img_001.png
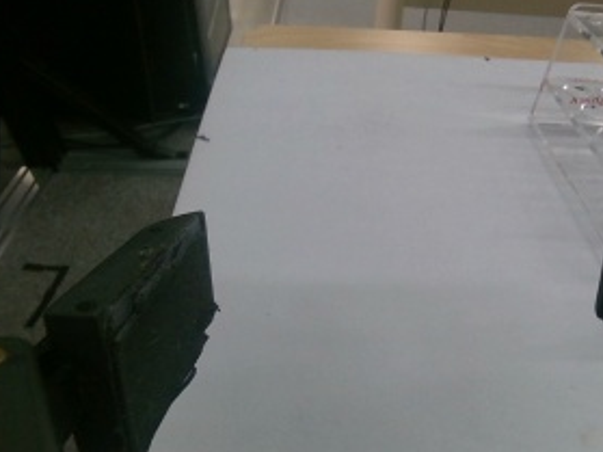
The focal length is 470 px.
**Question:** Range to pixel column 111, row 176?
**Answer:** around 1318 mm

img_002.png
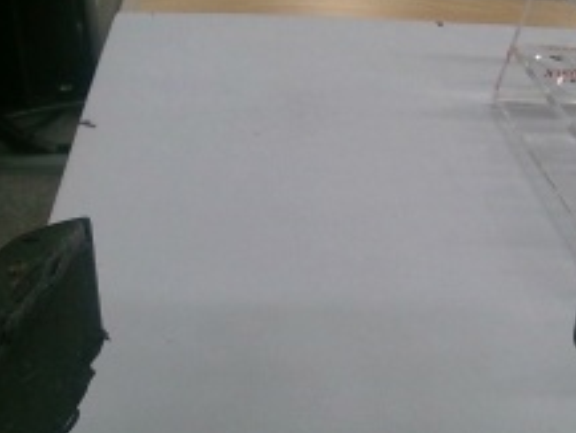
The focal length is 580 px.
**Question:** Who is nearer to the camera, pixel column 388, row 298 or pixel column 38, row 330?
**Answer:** pixel column 38, row 330

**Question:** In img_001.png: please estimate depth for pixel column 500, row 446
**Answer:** around 144 mm

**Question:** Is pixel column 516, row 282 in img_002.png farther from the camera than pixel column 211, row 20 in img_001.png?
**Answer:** no

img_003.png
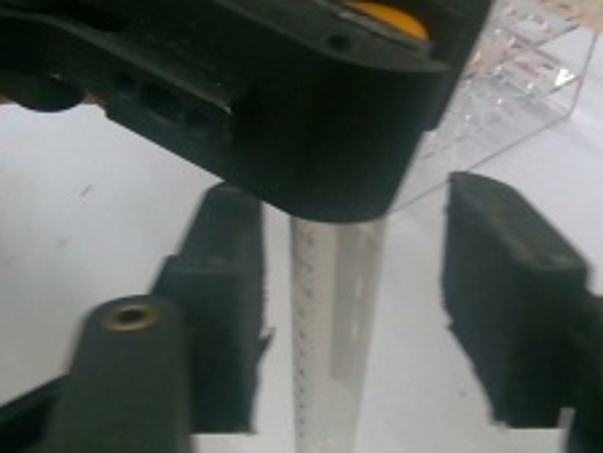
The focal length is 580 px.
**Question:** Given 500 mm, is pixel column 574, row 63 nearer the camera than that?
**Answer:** yes

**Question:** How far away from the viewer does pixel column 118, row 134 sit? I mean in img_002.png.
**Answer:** around 258 mm

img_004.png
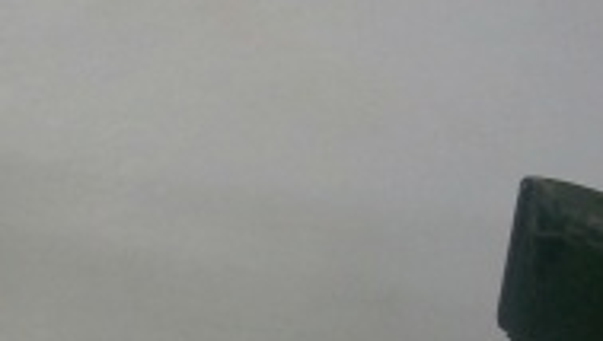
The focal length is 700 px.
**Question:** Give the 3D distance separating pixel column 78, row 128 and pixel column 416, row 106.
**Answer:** around 102 mm

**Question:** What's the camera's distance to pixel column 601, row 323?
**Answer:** around 85 mm

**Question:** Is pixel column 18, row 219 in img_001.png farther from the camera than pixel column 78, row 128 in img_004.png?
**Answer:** yes

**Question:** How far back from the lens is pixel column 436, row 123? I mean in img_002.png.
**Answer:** around 286 mm

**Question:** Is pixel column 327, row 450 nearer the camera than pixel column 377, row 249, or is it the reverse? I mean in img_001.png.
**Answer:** pixel column 327, row 450

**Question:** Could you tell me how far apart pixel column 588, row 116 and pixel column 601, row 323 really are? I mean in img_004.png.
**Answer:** around 149 mm

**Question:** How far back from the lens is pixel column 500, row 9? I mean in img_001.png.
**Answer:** around 1402 mm

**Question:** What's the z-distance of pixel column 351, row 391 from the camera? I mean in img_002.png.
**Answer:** around 168 mm

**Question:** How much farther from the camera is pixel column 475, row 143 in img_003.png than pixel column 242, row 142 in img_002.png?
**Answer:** 78 mm

